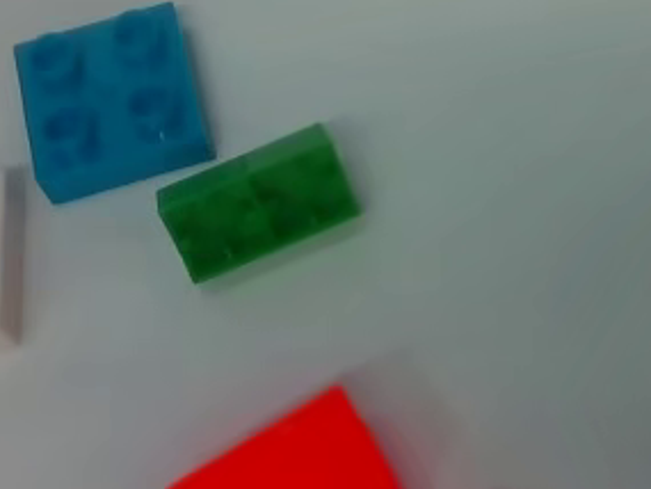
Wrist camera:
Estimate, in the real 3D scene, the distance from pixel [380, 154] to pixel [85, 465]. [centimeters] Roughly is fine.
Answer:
around 7 centimeters
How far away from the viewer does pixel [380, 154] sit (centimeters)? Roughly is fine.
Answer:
around 25 centimeters
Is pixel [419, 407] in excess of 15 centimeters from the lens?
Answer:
yes
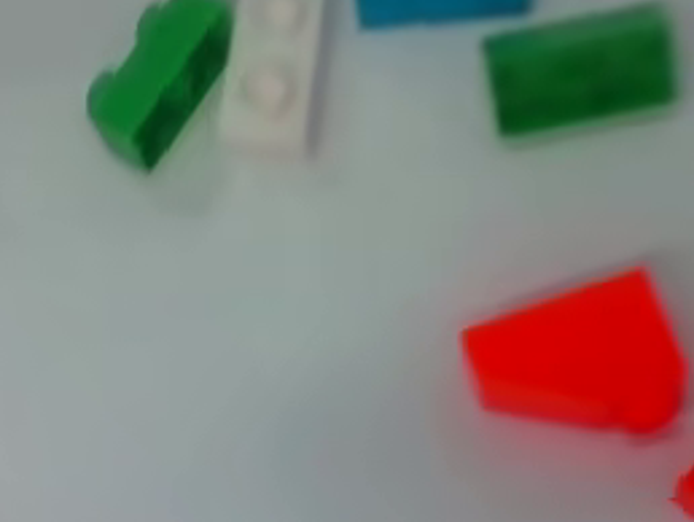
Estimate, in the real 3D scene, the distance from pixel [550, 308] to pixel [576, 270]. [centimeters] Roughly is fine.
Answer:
around 2 centimeters
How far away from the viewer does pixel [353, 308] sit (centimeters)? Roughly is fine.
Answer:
around 28 centimeters
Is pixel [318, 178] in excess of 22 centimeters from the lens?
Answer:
yes
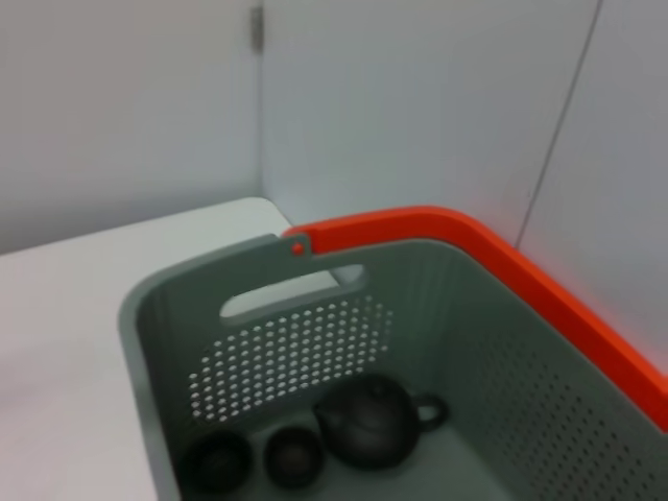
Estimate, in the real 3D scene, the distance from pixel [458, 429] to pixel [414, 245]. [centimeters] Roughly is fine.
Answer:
around 17 centimeters
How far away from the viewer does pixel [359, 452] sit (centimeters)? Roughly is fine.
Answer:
around 48 centimeters
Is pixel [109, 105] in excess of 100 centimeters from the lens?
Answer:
no
